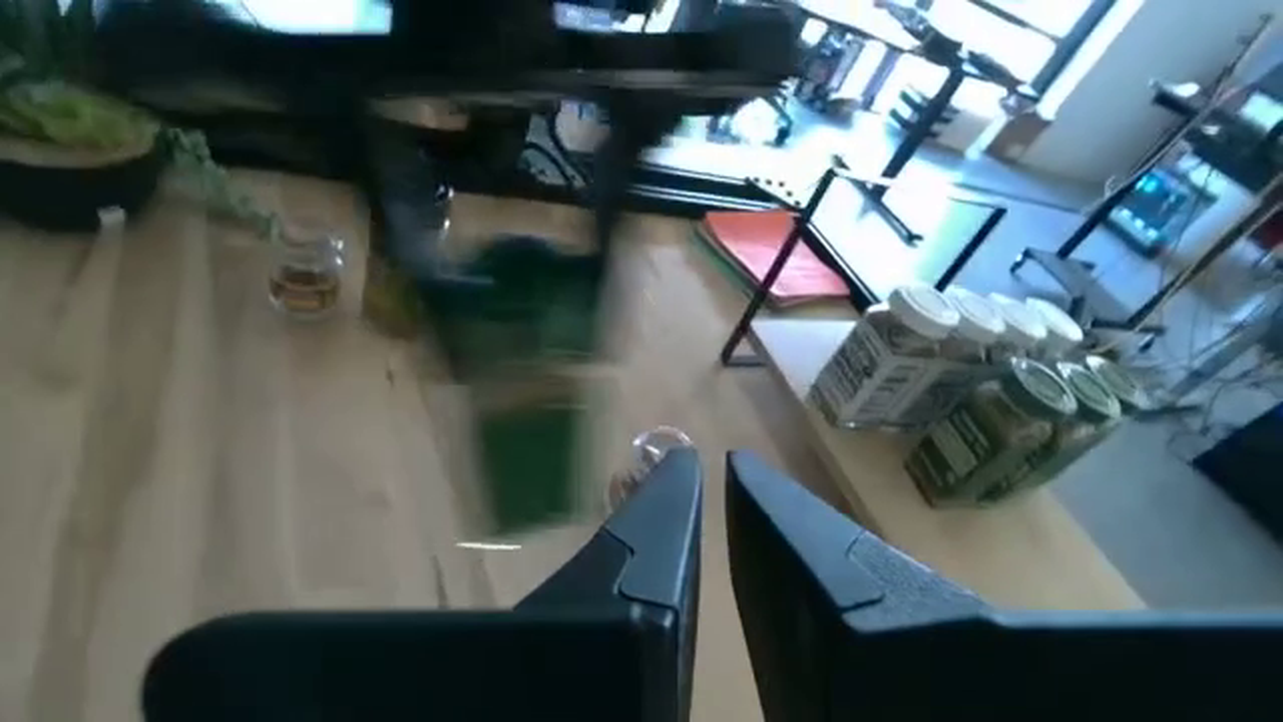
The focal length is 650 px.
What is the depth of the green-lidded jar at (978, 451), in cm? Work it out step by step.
Actual size ≈ 11.1 cm
Endpoints: (928, 498), (1057, 378)
Size in the image = √((1057 - 928)² + (498 - 378)²) = 176 px
Depth = focal length · actual size / size in the image = 650 · 11.1 / 176 = 41.0 cm
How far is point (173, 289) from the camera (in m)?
0.39
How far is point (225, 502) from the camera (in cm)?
31.5
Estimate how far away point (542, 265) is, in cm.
19.4
